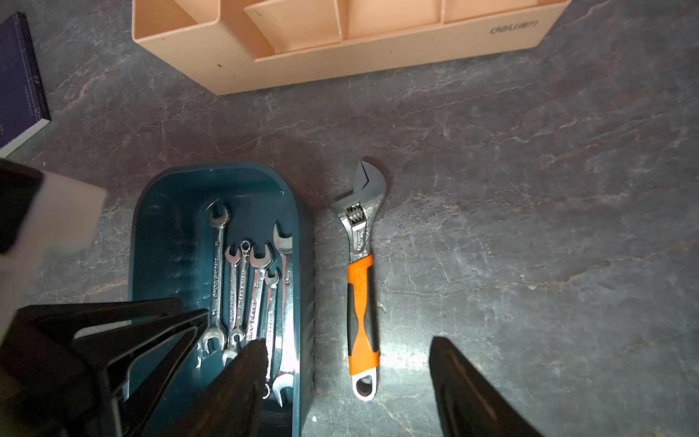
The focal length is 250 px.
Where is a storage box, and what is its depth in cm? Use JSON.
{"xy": [239, 44], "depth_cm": 20.7}
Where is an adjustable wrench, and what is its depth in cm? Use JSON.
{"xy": [355, 210], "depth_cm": 23.4}
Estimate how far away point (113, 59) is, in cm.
34.0
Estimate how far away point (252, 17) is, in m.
0.216
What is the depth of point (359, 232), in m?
0.233
